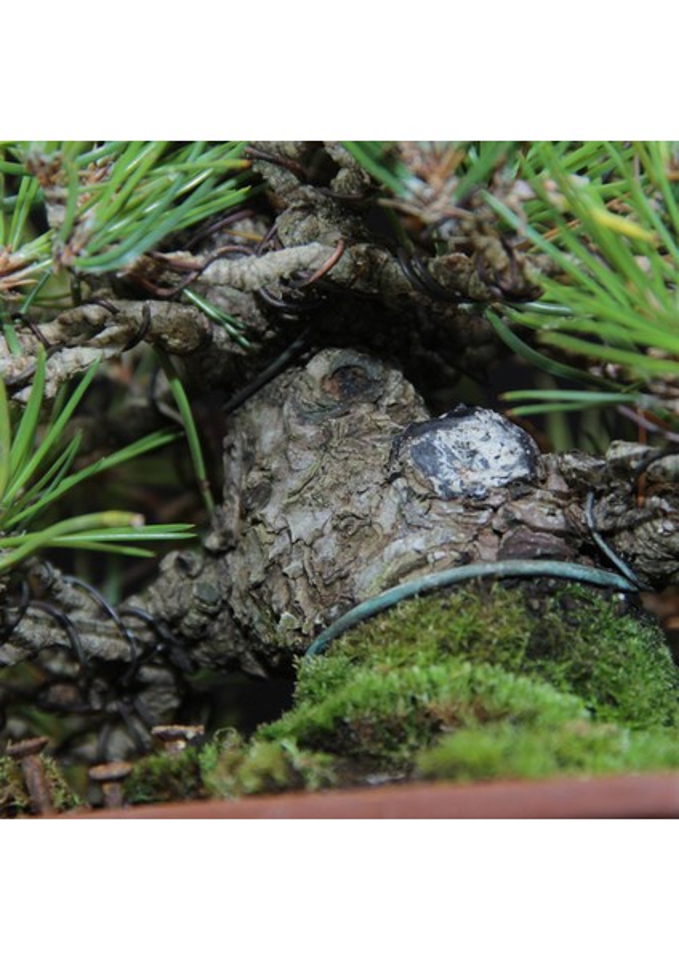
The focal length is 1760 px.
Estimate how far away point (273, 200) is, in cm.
47.2
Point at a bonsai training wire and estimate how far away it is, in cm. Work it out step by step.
Location: (462, 576)
Opposite edges: (305, 653), (625, 576)
Apparent size = sqrt((625 - 305)^2 + (653 - 576)^2) = 329 px
True size: about 7.8 cm
Distance = focal length * true size / apparent size = 1760 * 7.8 / 329 = 41.7 cm
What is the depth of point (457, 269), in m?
0.43
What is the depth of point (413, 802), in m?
0.35
